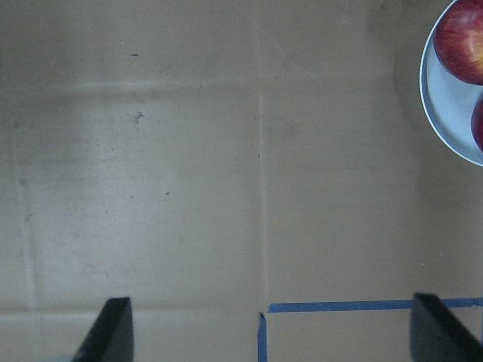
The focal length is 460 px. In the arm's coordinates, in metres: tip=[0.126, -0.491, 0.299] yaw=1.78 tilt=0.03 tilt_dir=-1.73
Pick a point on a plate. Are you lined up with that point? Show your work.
Plate: at (448, 97)
Where the gripper would land: (257, 172)
Offset right in the image ≈ 0.180 m
Offset up in the image ≈ 0.070 m
Image right, in the arm's axes = (cos(yaw), sin(yaw)) = (cos(1.78), sin(1.78)) = (-0.208, 0.978)
Image up, in the arm's axes = (-sin(yaw), cos(yaw)) = (-0.978, -0.208)
Move = offset right · image right + offset up · image up = 0.180 · (-0.208, 0.978) + 0.070 · (-0.978, -0.208) = (-0.106, 0.161) m
New position = tip + move = (0.126, -0.491) + (-0.106, 0.161) = (0.020, -0.330) m
Distance to move = √((-0.106)² + 0.161²) = 0.193 m
Lined up (within 0.02 m)? 0.193 ≥ 0.02, so no
